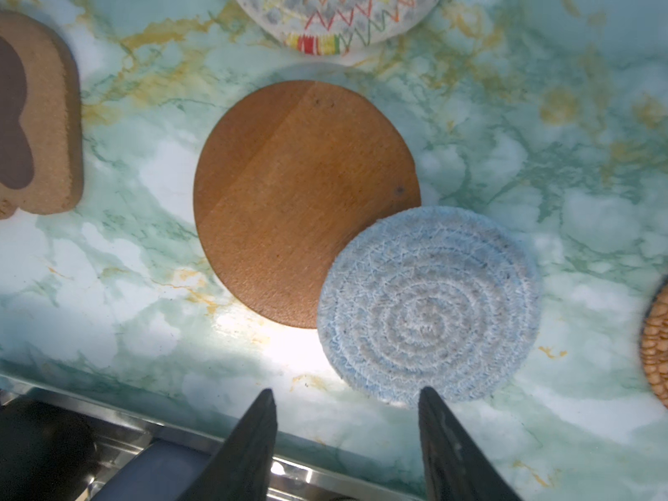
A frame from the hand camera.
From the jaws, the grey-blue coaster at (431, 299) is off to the right as seen in the photo.
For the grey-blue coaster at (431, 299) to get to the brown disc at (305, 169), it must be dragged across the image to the left.
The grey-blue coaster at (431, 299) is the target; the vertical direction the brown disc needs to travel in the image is down.
